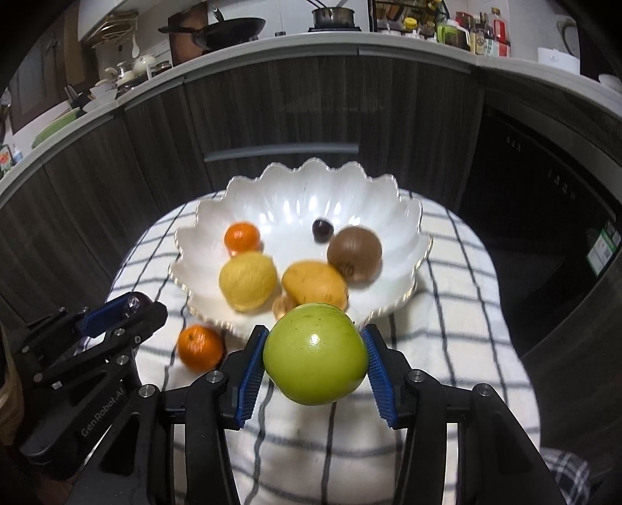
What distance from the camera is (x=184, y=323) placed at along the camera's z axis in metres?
0.249

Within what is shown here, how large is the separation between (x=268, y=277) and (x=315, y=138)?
666 millimetres

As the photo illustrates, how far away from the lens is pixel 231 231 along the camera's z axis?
0.285 m

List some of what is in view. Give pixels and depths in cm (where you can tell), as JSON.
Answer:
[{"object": "green apple", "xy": [316, 352], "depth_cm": 8.8}, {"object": "bowl", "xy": [296, 194], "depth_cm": 36.0}, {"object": "pale countertop", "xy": [272, 43]}]

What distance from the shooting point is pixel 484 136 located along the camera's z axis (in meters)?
0.519

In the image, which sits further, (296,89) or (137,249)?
(296,89)

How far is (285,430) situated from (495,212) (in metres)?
0.856

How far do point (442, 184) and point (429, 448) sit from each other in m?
0.917

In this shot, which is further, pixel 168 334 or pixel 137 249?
pixel 137 249

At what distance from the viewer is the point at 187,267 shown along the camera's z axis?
242mm

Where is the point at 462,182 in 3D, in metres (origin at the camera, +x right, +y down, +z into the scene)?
(0.547, -0.314, 0.723)

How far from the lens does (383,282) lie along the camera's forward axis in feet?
0.813

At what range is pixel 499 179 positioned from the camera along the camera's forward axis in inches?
20.43

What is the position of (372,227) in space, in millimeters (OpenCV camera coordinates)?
(77, -54, 312)

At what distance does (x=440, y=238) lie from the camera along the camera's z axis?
31.4 cm

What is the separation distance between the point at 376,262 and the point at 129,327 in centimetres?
22.4

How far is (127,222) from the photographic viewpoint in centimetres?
83.6

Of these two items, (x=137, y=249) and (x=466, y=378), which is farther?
(x=137, y=249)
